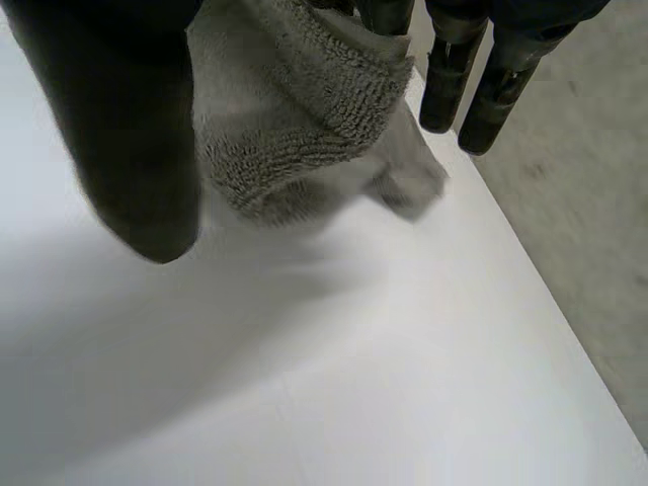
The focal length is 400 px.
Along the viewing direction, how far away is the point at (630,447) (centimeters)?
About 50.9 centimeters.
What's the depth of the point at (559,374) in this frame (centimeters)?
Maybe 46.8 centimeters.
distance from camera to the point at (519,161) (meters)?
Approximately 0.611 meters.
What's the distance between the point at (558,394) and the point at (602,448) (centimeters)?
roughly 9.2 centimeters
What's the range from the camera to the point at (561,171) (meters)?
Around 0.575 meters.
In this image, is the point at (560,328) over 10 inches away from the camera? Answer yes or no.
Yes.
